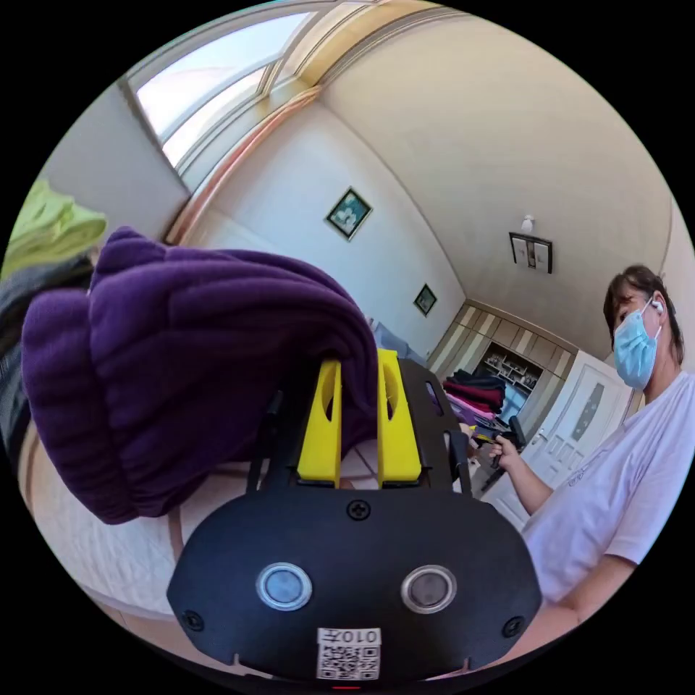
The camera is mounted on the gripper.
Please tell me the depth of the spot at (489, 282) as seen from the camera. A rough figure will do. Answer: In camera coordinates, the spot at (489, 282) has a depth of 2.91 m.
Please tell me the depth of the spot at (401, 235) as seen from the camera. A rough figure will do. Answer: In camera coordinates, the spot at (401, 235) has a depth of 2.46 m.
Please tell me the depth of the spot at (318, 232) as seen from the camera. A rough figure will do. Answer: In camera coordinates, the spot at (318, 232) has a depth of 1.96 m.
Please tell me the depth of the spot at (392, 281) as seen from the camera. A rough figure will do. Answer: In camera coordinates, the spot at (392, 281) has a depth of 2.74 m.
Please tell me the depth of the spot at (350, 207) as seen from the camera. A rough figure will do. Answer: In camera coordinates, the spot at (350, 207) has a depth of 1.97 m.
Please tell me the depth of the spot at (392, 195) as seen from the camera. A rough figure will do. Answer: In camera coordinates, the spot at (392, 195) has a depth of 2.11 m.
